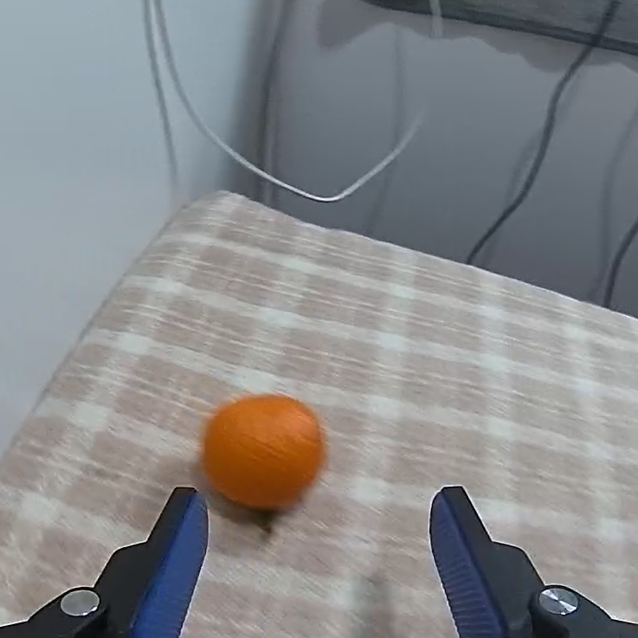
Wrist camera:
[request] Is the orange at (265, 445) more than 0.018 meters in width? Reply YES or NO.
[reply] YES
